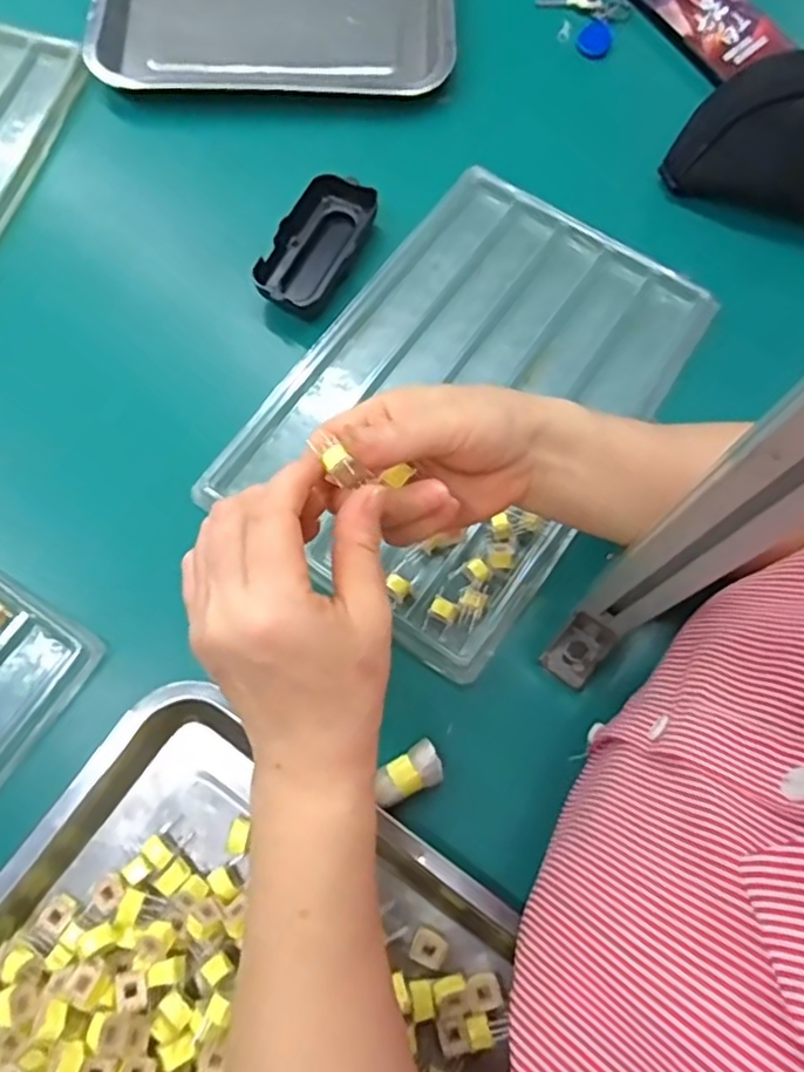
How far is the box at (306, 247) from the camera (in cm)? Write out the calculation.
Edges: (356, 182), (279, 307)
Actual size: about 10.5 cm
Size in the image = sqrt((356 - 279)^2 + (307 - 182)^2) = 147 px
Focal length: about 710 px
Depth = focal length * actual size / size in the image = 710 * 10.5 / 147 = 50.7 cm
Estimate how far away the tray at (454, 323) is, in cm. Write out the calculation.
Edges: (664, 267), (402, 645)
Actual size: about 30.6 cm
Size in the image = sqrt((664 - 402)^2 + (645 - 267)^2) = 460 px
Depth = focal length * actual size / size in the image = 710 * 30.6 / 460 = 47.2 cm
